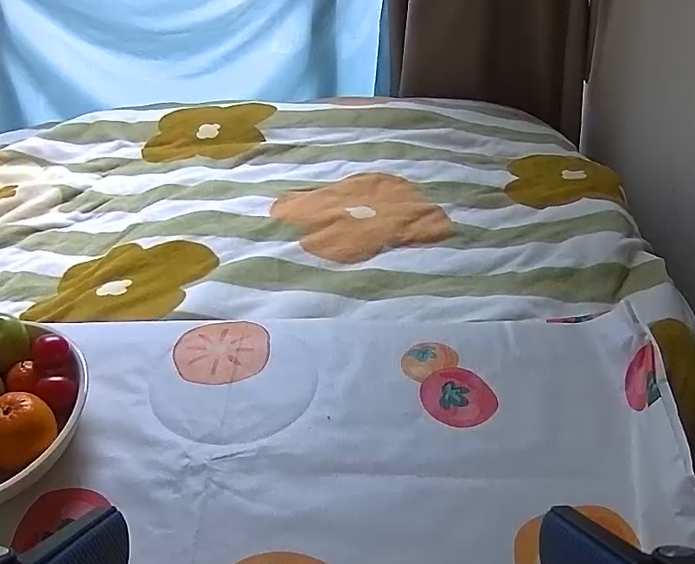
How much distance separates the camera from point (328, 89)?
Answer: Roughly 172.0 centimetres.
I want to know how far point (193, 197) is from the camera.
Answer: Roughly 109.6 centimetres.
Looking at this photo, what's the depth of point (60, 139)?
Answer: Roughly 132.3 centimetres.
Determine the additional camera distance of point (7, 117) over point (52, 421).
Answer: Roughly 123.9 centimetres.
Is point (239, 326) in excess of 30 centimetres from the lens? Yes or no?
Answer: Yes.
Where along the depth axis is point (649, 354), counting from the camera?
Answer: Roughly 47.5 centimetres.
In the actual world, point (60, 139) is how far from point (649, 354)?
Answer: Roughly 128.0 centimetres.
